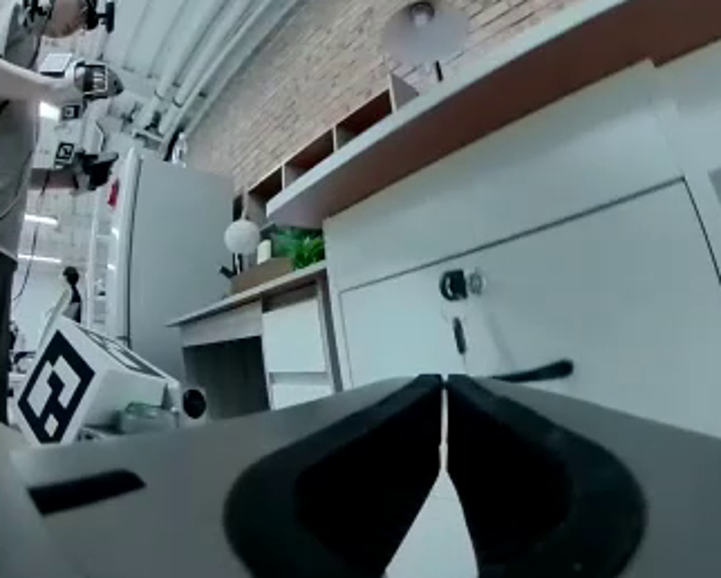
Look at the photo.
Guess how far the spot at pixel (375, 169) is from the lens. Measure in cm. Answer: 25.5 cm
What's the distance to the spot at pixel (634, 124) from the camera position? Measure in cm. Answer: 13.6 cm
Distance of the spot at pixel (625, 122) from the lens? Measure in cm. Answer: 14.0 cm
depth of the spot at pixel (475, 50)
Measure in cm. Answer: 77.7 cm
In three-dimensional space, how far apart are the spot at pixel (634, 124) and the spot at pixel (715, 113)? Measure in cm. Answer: 5.2 cm
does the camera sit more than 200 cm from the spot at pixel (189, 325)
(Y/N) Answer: N
